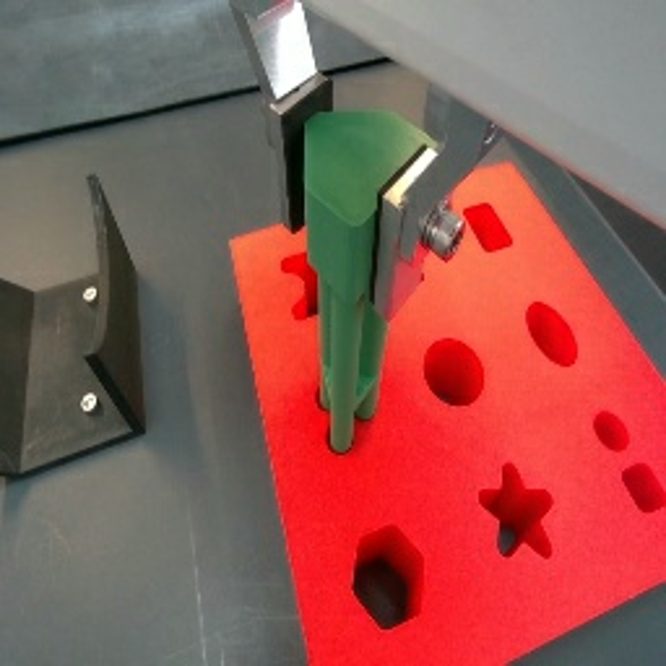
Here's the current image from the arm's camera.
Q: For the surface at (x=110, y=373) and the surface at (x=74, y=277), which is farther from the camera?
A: surface at (x=74, y=277)
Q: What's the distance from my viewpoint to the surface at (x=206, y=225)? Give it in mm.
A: 364
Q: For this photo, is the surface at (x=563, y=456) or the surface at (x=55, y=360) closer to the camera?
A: surface at (x=563, y=456)
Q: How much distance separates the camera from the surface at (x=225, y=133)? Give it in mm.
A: 423
